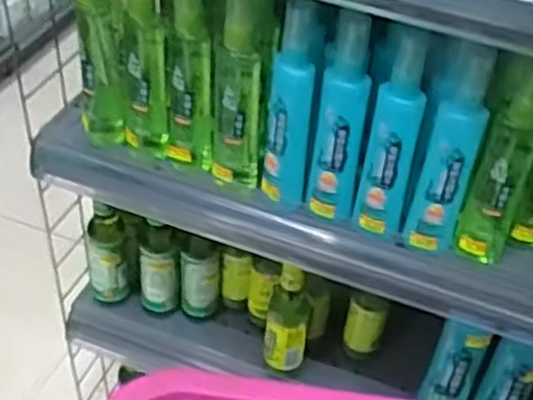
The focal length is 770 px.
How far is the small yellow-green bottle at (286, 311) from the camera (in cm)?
72.9
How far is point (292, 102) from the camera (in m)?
0.552
